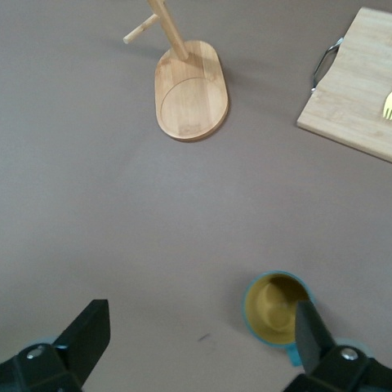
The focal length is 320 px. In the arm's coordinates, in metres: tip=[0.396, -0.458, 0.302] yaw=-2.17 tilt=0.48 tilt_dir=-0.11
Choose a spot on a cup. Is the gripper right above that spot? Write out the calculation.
Cup: at (275, 306)
Where the gripper would land: (267, 311)
Gap right in the image ≈ 0.011 m
Gap up in the image ≈ 0.005 m
Image right, in the arm's axes = (cos(yaw), sin(yaw)) = (cos(-2.17), sin(-2.17)) = (-0.564, -0.826)
Image up, in the arm's axes = (-sin(yaw), cos(yaw)) = (0.826, -0.564)
Move = gap right * image right + gap up * image up = 0.011 * (-0.564, -0.826) + 0.005 * (0.826, -0.564) = (-0.002, -0.012) m
Target = tip + move = (0.396, -0.458) + (-0.002, -0.012) = (0.394, -0.470) m
Distance to move = sqrt((-0.002)^2 + (-0.012)^2) = 0.012 m
Lined up (within 0.02 m)? 0.012 < 0.02, so yes
